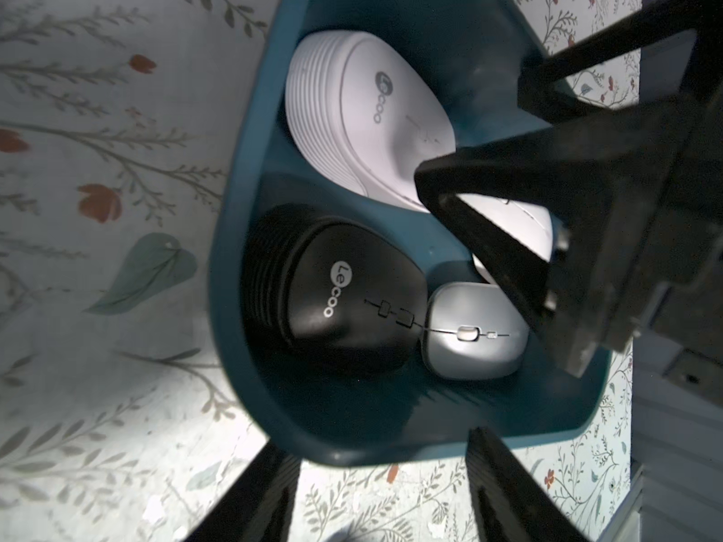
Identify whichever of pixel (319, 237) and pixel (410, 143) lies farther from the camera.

pixel (410, 143)

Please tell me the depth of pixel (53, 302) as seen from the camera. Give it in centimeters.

approximately 9.9 centimeters

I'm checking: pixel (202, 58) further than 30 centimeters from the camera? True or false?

false

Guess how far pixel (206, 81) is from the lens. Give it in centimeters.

approximately 11.9 centimeters

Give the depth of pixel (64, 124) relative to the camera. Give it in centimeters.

approximately 9.9 centimeters

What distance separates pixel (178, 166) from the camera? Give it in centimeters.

approximately 11.5 centimeters

